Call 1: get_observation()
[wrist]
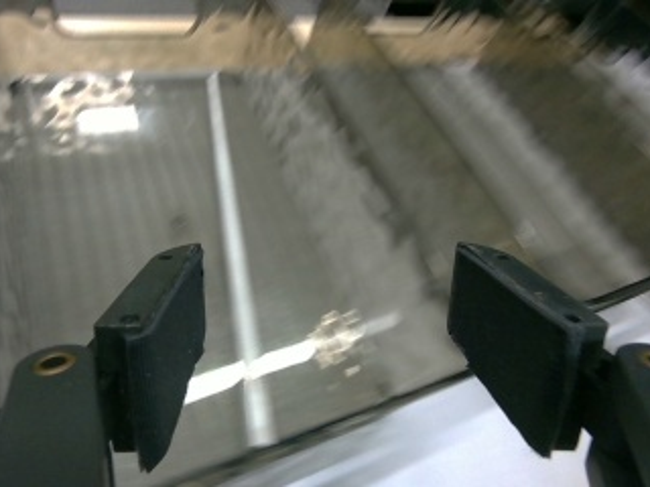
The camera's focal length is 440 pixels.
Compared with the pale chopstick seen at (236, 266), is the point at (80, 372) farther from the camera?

no

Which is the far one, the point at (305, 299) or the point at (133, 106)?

the point at (133, 106)

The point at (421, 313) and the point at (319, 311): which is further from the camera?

the point at (319, 311)

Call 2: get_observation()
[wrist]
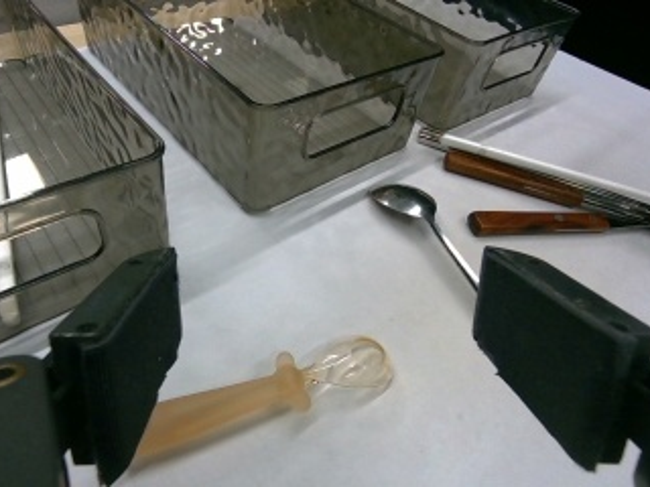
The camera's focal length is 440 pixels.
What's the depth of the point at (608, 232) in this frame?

about 12.5 inches

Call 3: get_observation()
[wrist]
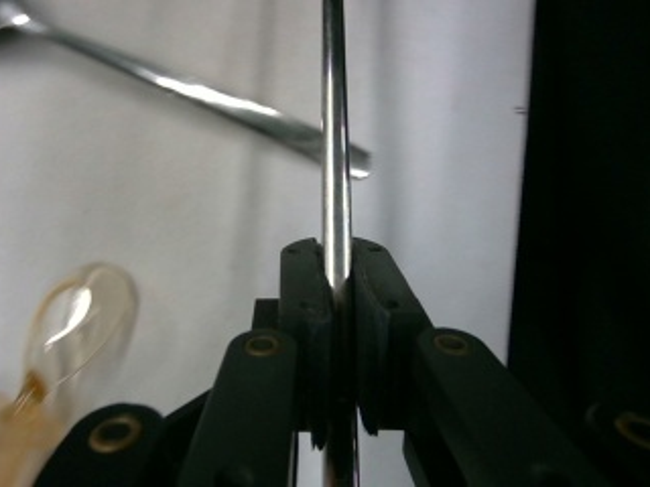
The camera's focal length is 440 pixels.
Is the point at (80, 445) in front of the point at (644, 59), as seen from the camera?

yes

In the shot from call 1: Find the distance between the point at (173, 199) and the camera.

about 9.6 inches

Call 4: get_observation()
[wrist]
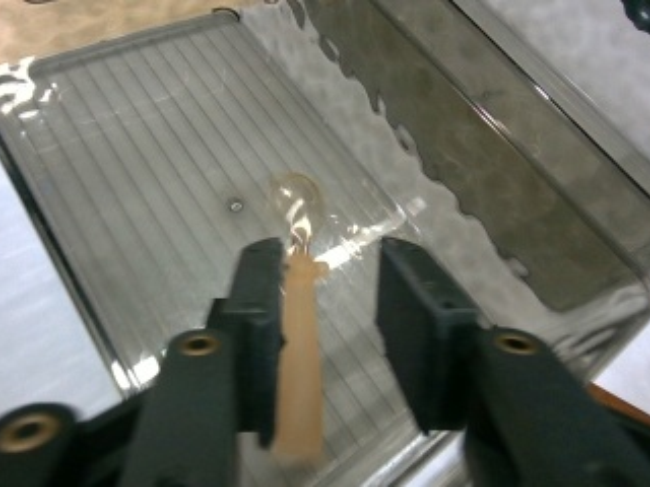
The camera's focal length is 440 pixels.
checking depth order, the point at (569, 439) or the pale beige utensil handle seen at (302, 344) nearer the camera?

the point at (569, 439)

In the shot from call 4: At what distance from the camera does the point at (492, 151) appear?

about 6.8 inches

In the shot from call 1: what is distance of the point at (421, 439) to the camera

about 8.5 inches

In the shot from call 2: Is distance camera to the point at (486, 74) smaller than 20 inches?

yes

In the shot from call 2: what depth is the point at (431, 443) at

about 7.7 inches

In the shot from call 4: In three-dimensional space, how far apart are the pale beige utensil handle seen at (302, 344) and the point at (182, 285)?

about 2.3 inches

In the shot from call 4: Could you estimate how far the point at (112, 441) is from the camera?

about 2.4 inches

